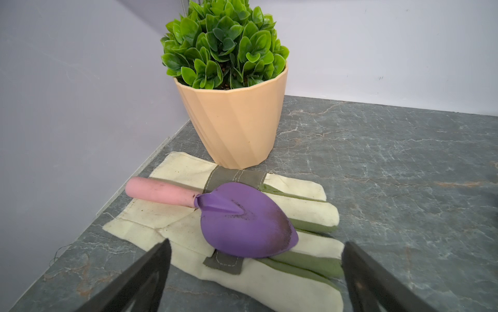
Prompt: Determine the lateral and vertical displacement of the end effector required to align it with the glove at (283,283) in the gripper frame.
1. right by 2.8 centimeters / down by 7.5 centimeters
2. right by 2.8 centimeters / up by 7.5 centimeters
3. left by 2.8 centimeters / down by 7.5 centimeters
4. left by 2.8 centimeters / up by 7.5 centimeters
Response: 1

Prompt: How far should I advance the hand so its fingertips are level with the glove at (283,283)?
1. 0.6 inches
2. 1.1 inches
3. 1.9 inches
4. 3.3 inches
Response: 2

